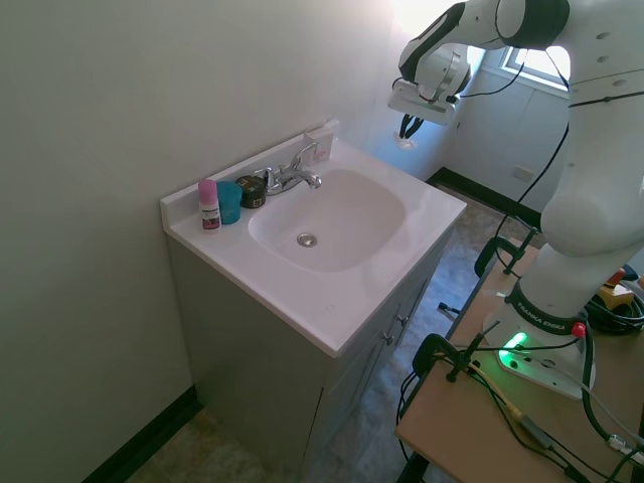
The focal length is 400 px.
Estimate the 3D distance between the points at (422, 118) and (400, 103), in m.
0.083
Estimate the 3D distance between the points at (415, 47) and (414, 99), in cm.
21.7
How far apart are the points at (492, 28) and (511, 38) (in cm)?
4.3
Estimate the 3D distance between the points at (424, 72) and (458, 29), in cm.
16.1
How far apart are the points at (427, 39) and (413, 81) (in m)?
0.113
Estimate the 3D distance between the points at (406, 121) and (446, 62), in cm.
25.5
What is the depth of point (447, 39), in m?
0.825
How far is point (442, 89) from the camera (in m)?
0.978
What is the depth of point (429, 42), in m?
0.861
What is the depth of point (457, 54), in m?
0.958
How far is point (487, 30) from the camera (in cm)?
75.3
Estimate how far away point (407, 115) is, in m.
1.171
